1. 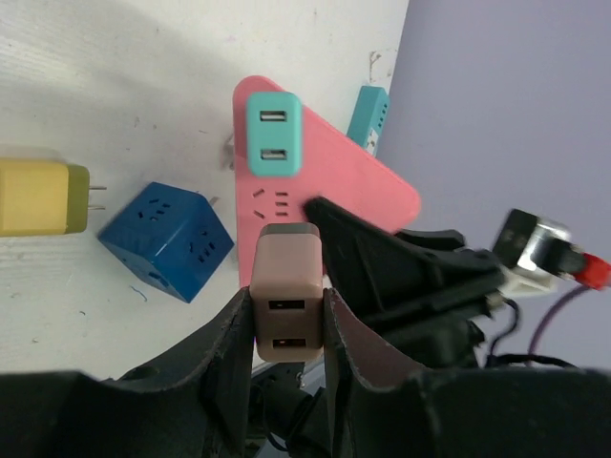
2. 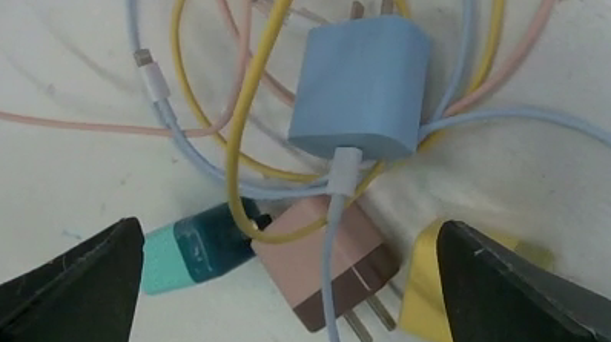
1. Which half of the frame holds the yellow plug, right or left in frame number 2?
Right.
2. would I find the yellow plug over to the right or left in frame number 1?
Left.
